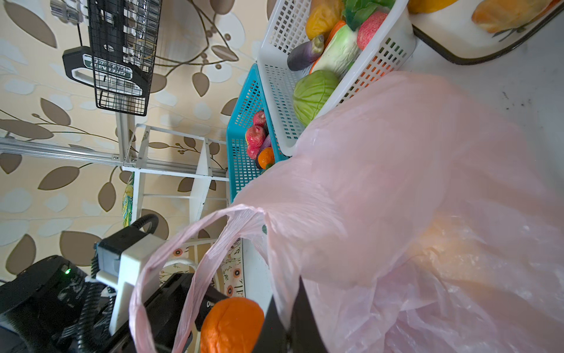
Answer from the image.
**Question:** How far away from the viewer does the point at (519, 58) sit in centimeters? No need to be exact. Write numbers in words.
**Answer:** nineteen centimetres

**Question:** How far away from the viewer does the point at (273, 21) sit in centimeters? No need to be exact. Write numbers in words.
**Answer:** forty-seven centimetres

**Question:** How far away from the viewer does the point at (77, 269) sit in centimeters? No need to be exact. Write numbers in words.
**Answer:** twenty-one centimetres

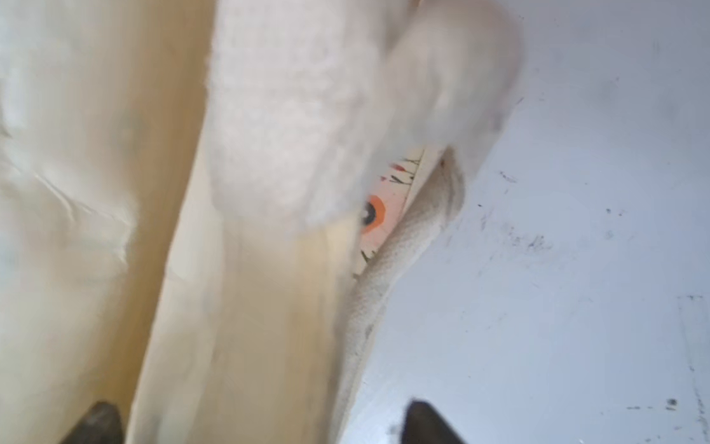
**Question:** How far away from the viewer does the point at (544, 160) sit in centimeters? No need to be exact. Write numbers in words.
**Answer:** thirty-one centimetres

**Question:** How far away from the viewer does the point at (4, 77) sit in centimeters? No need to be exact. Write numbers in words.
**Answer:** ten centimetres

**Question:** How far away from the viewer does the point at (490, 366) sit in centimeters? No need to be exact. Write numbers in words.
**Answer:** thirty-two centimetres

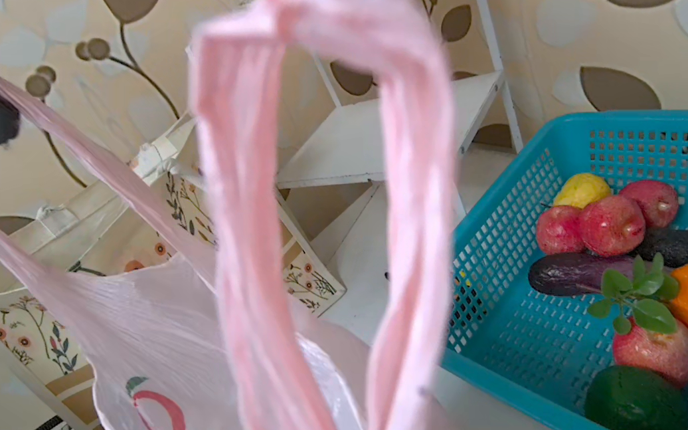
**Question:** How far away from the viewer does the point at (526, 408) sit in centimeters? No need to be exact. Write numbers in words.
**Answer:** thirty centimetres

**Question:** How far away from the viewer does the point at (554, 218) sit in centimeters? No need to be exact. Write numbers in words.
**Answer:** forty-nine centimetres

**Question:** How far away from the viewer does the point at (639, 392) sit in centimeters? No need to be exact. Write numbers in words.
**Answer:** thirty-one centimetres

